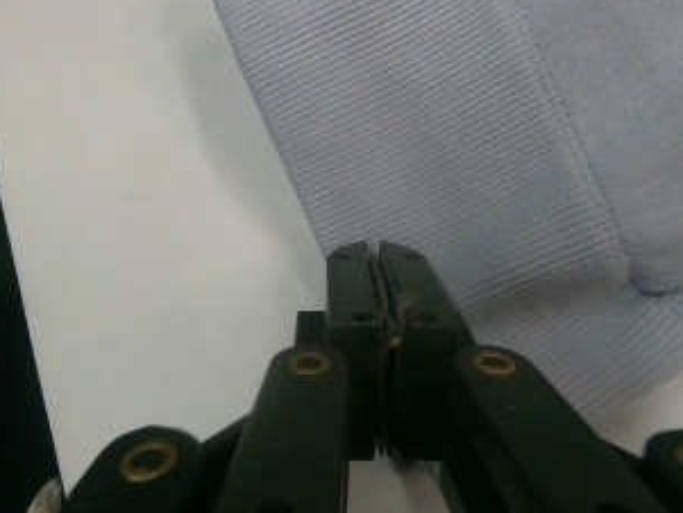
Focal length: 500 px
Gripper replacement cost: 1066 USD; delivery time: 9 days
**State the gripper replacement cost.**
The gripper replacement cost is 1066 USD.

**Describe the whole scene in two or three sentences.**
A black gripper with its two fingers close together reaches in from the bottom of the view. Beyond it, a pale blue-grey ribbed cloth with a visible seam lies on a plain white surface. A dark area shows along the left edge.

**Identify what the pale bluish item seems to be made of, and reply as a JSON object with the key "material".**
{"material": "fabric"}

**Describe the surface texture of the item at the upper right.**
It has fine, closely spaced parallel ribs.

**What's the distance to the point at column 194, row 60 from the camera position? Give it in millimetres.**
roughly 149 millimeters

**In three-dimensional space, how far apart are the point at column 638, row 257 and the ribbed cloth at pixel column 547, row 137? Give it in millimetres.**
roughly 30 millimeters

